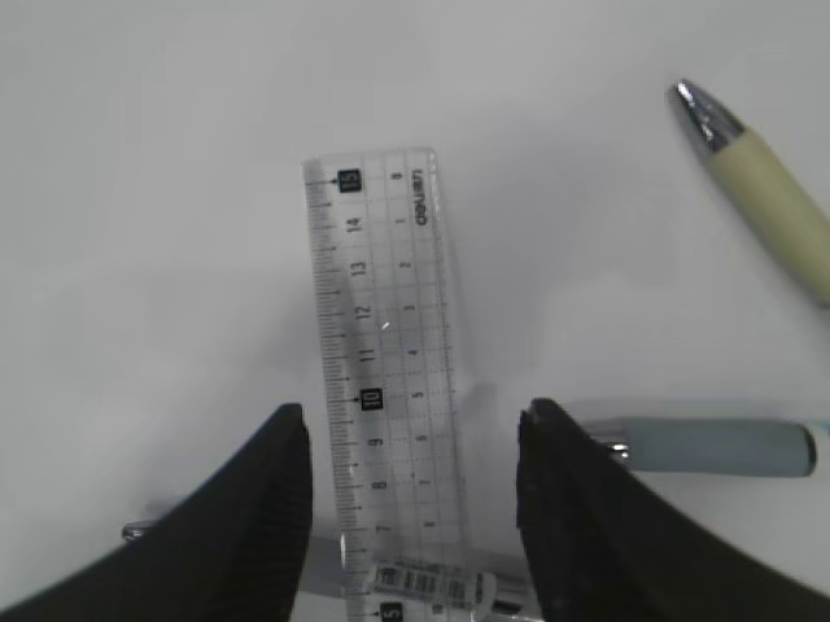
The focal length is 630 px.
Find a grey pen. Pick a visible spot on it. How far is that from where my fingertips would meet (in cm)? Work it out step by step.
Where the fingertips would meet: at (411, 420), depth ≈ 12.1 cm
Grey pen: at (707, 445), depth ≈ 14.0 cm
Forward = object depth - fingertip depth = 14.0 - 12.1 = 1.9 cm
Right of the fingertips ≈ 6.5 cm
Down from the fingertips ≈ 0.9 cm
Straight-line distance = √(forward² + right² + down²) = √(1.9² + 6.5² + 0.9²) = 6.8 cm
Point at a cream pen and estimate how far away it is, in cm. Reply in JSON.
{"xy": [765, 195], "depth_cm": 13.1}
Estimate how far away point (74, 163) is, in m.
0.15
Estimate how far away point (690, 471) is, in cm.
14.3
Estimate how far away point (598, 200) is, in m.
0.14
